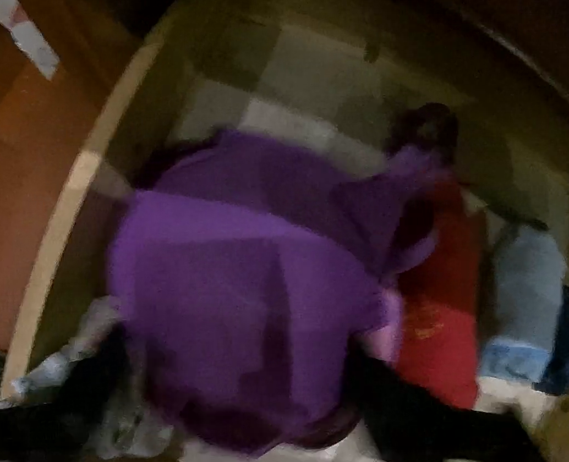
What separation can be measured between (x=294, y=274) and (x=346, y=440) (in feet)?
0.410

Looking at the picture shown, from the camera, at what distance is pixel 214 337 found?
9.5 centimetres

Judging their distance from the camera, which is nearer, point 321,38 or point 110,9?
point 110,9

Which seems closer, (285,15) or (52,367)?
(52,367)

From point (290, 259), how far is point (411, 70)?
0.584ft

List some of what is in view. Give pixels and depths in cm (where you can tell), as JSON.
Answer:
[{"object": "open wooden drawer", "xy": [50, 261], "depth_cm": 9.7}, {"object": "light blue roll", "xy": [524, 294]}, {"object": "red garment", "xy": [447, 305], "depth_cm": 13.3}]

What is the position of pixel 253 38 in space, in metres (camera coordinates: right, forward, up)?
(-0.016, 0.192, 0.124)

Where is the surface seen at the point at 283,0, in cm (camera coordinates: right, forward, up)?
(0.5, 18.0, 14.7)

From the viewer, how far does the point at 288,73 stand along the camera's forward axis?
0.193m

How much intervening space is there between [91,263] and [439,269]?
0.149 m

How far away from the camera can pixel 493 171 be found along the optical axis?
8.04 inches

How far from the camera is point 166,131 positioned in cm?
16.2

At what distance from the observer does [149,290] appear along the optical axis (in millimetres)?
100

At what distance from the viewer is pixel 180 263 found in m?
0.100

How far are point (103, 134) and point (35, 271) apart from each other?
0.056m

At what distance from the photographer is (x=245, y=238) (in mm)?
103

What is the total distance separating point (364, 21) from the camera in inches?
7.02
